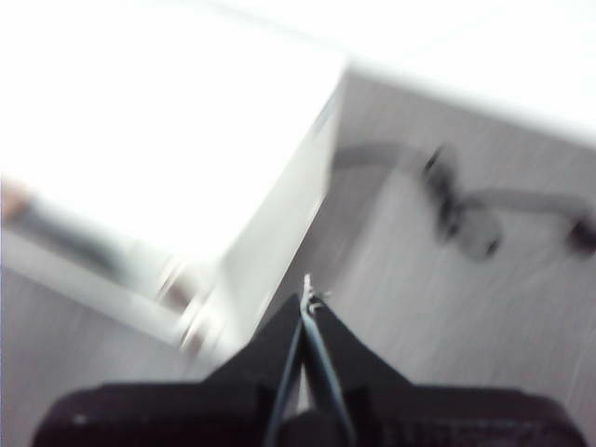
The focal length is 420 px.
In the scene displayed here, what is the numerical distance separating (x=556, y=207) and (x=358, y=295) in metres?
0.290

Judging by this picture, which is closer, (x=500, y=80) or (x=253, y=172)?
(x=253, y=172)

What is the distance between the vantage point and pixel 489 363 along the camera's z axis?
0.418 meters

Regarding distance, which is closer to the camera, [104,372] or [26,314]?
[104,372]

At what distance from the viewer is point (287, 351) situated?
0.091 metres

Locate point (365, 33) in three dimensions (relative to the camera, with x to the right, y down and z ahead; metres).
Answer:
(0.093, -0.295, 0.656)

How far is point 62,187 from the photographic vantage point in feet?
0.878

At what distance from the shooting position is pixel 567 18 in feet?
1.702

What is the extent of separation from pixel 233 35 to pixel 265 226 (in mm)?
172

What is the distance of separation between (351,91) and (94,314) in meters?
0.464

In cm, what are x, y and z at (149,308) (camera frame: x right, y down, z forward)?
(-14.4, 8.0, 39.0)

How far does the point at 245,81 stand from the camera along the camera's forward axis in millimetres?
327

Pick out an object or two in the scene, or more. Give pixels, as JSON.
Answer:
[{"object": "cord", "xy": [466, 209]}]

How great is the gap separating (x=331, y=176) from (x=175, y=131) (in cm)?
28.4

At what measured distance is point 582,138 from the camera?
610mm

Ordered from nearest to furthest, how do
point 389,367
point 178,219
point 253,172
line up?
point 389,367 → point 178,219 → point 253,172

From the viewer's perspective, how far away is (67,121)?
29.2cm

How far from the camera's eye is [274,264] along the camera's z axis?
37.4cm
